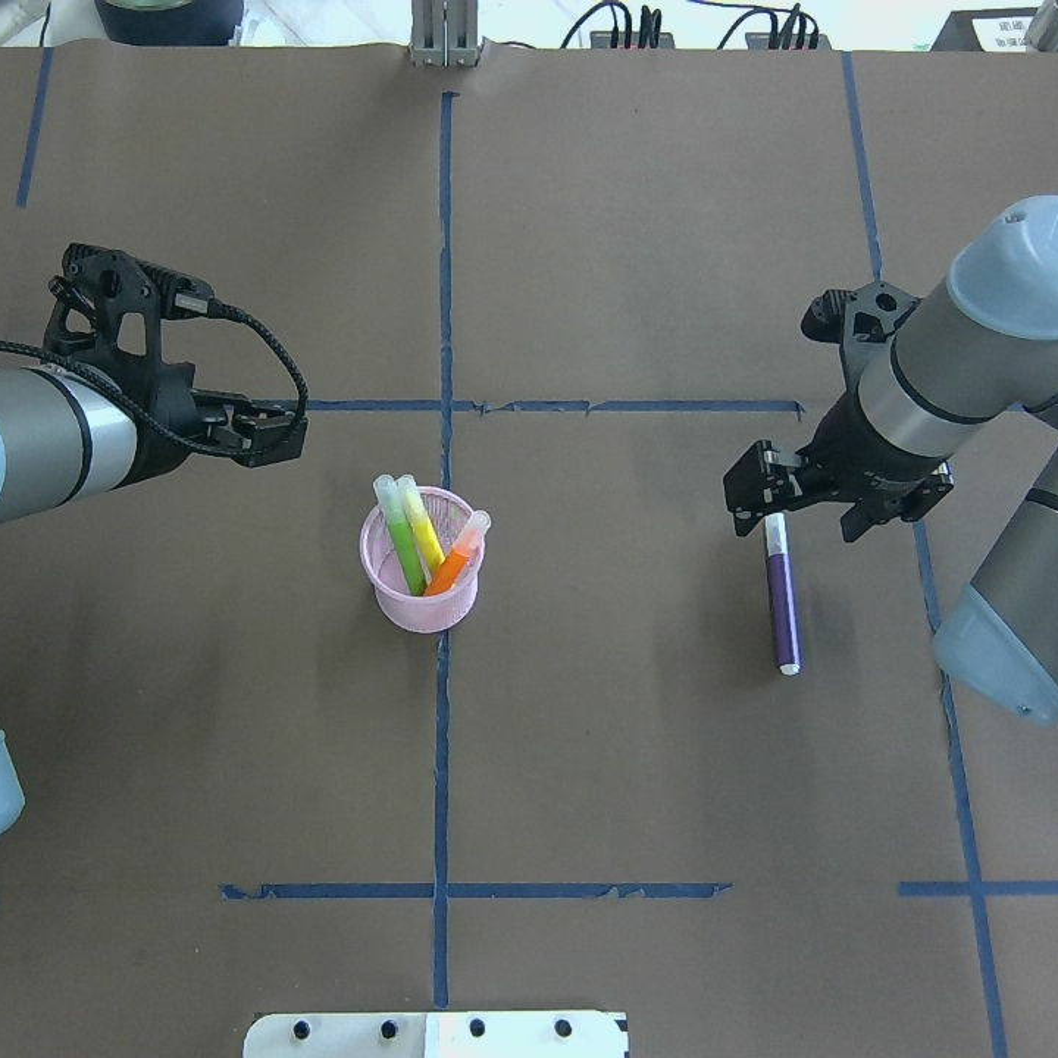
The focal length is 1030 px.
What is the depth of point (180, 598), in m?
0.833
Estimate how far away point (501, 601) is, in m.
0.832
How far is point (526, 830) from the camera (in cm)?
77.0
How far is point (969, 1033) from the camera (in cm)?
72.7
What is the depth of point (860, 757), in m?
0.793
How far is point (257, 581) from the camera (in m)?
0.844
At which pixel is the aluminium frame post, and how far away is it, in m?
(444, 33), 0.994 m
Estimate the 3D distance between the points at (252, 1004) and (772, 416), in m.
0.626
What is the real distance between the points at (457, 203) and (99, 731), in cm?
56.9
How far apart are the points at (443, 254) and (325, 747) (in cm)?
45.8
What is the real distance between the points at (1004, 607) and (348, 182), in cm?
69.7
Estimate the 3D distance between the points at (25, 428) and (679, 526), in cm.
53.6
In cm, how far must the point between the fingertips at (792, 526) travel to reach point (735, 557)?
7.3
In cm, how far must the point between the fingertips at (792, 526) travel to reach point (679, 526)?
9.9
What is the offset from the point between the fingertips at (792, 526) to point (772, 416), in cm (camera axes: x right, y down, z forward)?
1.5, -9.6, 10.5
